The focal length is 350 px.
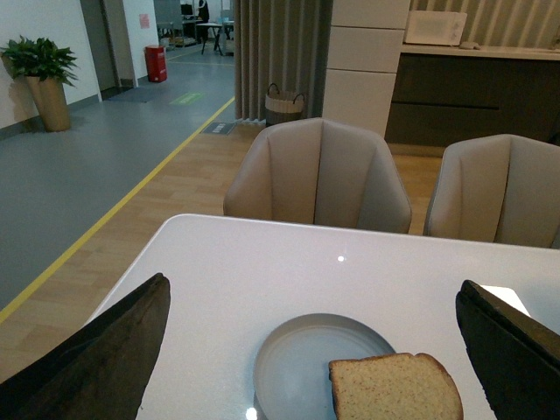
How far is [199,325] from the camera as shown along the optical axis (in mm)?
539

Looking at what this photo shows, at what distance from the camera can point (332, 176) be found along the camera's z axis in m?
0.899

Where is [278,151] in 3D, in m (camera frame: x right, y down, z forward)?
(-0.002, -0.162, 0.896)

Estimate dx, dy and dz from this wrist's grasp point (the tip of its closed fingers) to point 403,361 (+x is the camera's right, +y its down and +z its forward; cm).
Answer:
(14.8, 16.4, 33.7)

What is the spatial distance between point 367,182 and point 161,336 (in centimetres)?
83.3

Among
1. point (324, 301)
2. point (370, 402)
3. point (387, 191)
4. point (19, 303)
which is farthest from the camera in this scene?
point (19, 303)

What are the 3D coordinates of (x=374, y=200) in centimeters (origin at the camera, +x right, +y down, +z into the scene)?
(23.6, -3.6, 87.3)

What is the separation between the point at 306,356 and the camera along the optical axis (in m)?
0.485

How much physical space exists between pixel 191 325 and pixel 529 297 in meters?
0.587

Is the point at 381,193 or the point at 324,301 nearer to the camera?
the point at 324,301

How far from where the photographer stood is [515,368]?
0.077m

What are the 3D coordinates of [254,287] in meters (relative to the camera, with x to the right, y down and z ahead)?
(-0.045, 0.129, 0.624)

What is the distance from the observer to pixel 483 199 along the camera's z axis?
867 mm

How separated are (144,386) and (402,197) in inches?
32.30

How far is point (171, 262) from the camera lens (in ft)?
2.242

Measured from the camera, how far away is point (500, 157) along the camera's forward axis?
859 mm

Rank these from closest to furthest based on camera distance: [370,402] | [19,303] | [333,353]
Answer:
1. [370,402]
2. [333,353]
3. [19,303]

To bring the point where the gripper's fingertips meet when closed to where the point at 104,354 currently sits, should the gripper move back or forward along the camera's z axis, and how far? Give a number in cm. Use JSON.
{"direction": "back", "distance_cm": 3.3}

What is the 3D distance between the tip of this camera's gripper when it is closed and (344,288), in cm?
54.4

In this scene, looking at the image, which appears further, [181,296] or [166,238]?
[166,238]

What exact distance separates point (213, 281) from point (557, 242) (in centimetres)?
84.2

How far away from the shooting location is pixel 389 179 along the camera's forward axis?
844 mm

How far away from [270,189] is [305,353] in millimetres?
509

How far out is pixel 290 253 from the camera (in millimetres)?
726

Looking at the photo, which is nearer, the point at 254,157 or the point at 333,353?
the point at 333,353

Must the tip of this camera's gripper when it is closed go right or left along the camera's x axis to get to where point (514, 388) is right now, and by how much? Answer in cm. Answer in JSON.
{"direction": "right", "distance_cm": 4.4}

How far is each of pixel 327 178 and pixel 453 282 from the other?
1.291 feet
